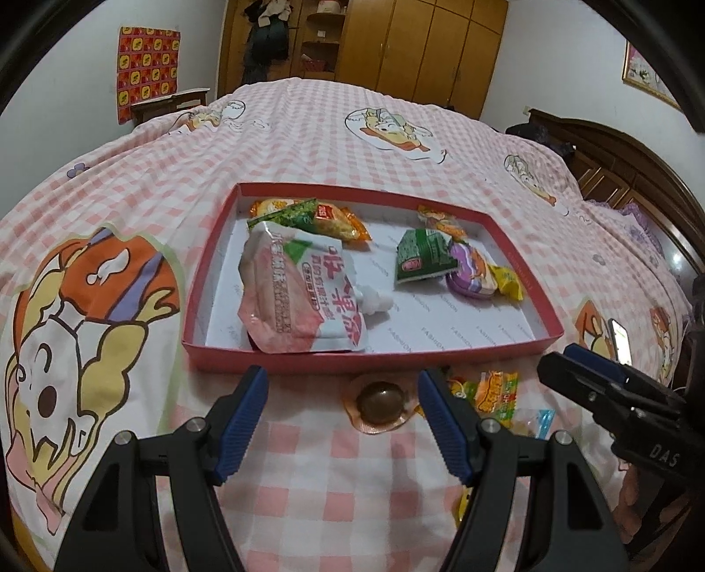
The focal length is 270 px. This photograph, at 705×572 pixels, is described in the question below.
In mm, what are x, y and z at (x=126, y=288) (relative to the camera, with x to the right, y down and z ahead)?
(-160, -9, 155)

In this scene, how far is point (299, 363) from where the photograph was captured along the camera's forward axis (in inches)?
5.27

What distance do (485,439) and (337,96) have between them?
3.068ft

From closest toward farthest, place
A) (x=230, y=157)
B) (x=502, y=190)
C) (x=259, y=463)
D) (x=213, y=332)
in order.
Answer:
(x=259, y=463) < (x=213, y=332) < (x=230, y=157) < (x=502, y=190)

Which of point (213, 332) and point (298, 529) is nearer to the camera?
point (298, 529)

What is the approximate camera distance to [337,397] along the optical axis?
15.0 cm

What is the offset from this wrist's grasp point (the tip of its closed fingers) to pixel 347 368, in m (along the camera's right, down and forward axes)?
(0.004, 0.003, 0.017)

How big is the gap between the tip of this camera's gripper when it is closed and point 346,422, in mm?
36

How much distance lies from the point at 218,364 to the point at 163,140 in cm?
54.4

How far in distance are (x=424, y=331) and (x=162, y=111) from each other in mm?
2253

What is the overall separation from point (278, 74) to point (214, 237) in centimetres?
341.9

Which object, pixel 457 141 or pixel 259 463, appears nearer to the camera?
pixel 259 463

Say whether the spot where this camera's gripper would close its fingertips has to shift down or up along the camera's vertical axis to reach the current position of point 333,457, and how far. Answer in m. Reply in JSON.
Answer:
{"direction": "down", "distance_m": 0.050}

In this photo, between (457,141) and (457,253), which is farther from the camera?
(457,141)

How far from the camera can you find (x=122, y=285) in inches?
6.05

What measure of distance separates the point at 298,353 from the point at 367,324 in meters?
0.070

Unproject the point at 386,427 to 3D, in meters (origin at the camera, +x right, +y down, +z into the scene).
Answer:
(0.026, 0.073, 0.143)

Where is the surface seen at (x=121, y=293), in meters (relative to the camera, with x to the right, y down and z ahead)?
(-0.161, -0.006, 0.150)

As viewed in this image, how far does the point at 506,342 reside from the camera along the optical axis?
19.6 cm

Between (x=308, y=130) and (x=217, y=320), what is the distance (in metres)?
0.490

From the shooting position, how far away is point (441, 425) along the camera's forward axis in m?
0.084

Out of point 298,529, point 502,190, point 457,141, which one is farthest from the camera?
point 457,141

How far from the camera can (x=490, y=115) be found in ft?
6.682

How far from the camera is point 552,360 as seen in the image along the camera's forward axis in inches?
4.26

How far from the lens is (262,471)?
4.52 inches

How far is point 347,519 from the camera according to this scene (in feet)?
0.339

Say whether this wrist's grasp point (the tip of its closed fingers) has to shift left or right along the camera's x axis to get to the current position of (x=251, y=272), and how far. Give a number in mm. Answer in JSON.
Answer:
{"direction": "left", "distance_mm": 46}
